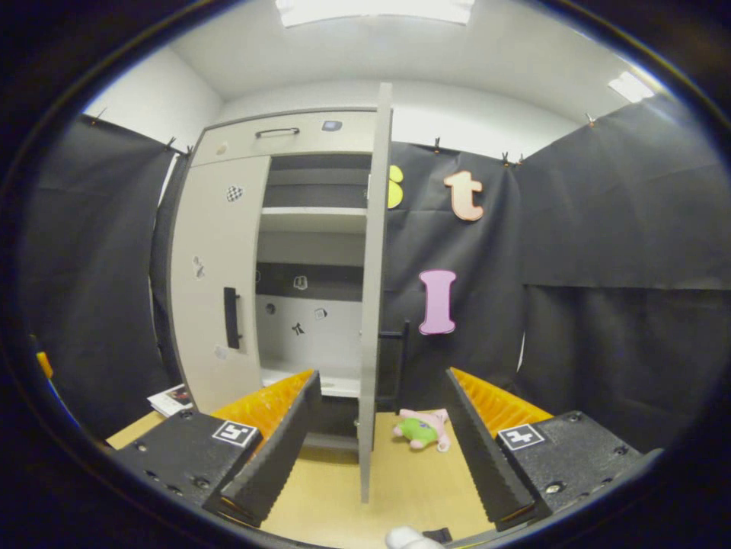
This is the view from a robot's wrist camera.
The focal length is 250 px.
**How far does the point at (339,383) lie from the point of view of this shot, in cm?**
59.3cm

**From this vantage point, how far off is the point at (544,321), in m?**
0.871m

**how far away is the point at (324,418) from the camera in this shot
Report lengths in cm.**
66.2cm

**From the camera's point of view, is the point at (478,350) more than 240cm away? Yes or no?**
No

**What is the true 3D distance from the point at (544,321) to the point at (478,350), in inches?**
14.1in

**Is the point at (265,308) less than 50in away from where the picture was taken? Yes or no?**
Yes

